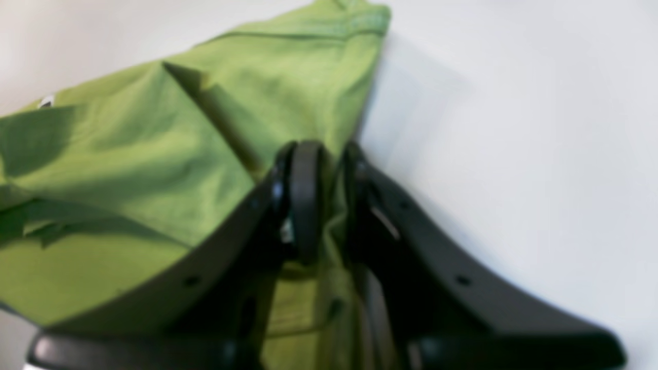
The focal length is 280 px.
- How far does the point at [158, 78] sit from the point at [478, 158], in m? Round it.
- around 0.16 metres
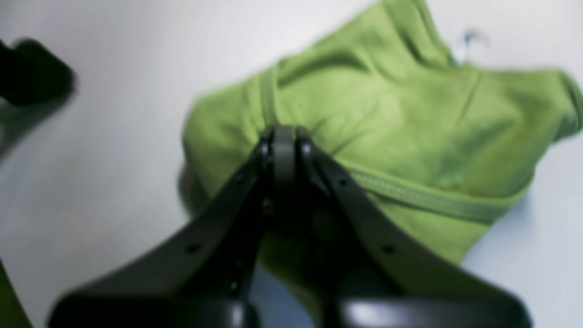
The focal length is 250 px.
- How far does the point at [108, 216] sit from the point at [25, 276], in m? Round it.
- around 0.06 metres
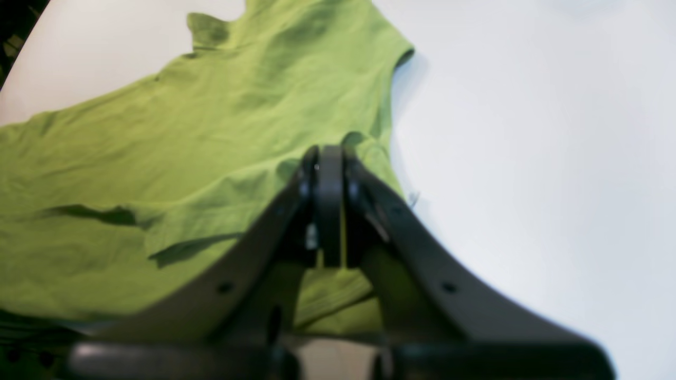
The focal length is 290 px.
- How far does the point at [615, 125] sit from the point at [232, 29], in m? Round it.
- around 0.33 metres
